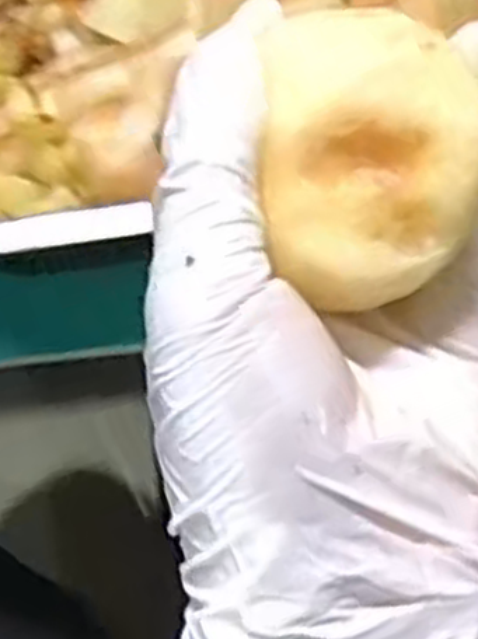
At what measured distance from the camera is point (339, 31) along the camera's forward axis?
22.4 centimetres

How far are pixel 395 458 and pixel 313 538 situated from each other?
0.078ft

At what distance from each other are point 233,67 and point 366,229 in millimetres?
45

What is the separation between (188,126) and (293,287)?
41 millimetres

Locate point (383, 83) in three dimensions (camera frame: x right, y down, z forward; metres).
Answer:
(0.031, -0.050, 0.221)

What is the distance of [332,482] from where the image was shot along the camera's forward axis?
20.4cm

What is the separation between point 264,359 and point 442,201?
57mm

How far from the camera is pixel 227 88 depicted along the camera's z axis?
0.223m

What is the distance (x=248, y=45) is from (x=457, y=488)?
4.12 inches

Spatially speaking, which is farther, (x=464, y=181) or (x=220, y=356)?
(x=464, y=181)

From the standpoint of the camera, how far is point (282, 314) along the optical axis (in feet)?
0.706

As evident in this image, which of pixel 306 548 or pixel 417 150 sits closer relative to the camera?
pixel 306 548

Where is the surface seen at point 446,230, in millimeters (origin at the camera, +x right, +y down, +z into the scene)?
(47, -20, 233)

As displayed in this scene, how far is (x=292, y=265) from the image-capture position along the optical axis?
225mm

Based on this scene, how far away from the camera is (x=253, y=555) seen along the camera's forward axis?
0.208 m

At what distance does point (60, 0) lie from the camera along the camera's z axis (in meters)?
0.412

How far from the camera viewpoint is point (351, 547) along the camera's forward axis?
0.679ft

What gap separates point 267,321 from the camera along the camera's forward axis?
21.1 cm

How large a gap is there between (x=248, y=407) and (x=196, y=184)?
0.152 feet

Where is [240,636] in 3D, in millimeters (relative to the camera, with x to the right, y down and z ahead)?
(1, 63, 212)
